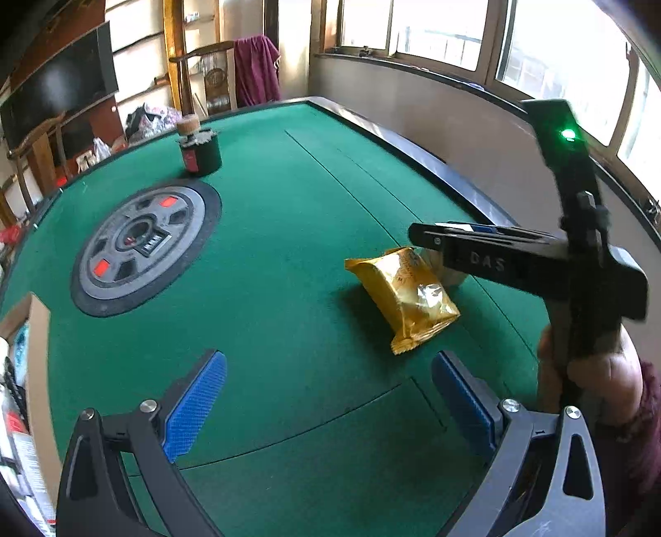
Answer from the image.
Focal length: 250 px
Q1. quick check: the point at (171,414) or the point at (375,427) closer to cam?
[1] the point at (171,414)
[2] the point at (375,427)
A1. 1

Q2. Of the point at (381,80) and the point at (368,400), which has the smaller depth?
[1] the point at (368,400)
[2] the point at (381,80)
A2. 1

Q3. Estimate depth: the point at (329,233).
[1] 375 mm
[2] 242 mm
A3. 2

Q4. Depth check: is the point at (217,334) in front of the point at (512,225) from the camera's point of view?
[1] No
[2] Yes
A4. 2

